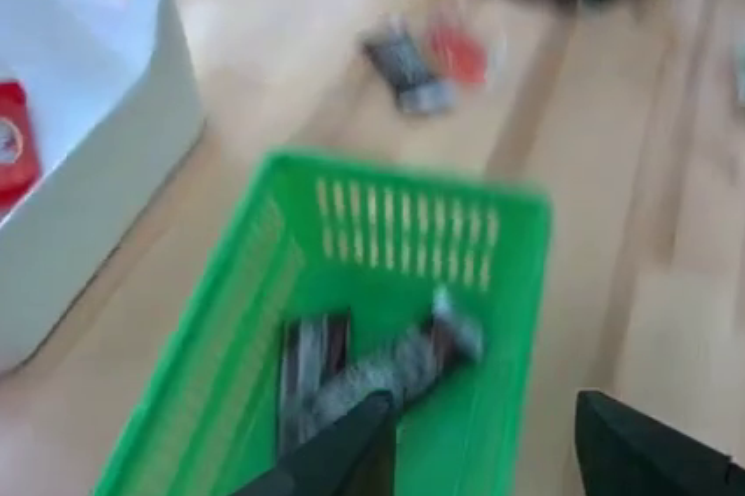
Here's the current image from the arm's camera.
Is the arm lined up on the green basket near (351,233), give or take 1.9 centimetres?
no
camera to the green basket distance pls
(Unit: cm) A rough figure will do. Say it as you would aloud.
twenty-four centimetres
